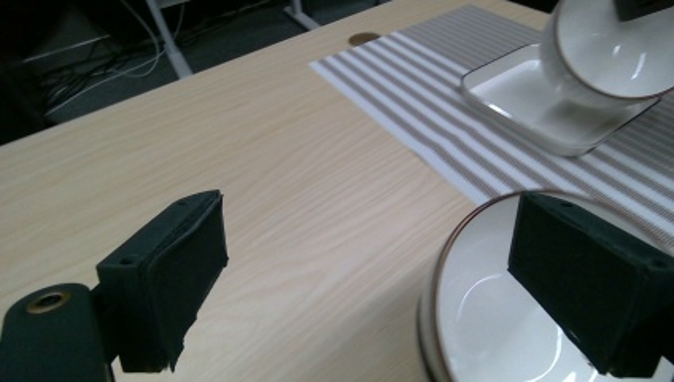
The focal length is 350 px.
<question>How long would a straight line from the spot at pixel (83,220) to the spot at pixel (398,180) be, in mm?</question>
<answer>291</answer>
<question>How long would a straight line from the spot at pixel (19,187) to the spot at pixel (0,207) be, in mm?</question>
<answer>27</answer>
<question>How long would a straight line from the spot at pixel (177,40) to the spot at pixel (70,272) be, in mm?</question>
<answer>2056</answer>
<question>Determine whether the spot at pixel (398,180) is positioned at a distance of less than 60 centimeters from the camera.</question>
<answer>Yep.</answer>
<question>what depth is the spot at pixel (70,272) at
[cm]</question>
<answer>27.7</answer>
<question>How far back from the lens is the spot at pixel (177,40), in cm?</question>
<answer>197.1</answer>
